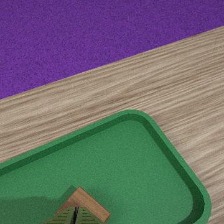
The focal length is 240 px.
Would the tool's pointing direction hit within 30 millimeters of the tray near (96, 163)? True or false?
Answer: true
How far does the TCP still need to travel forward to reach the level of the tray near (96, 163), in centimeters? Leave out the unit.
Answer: 11.0
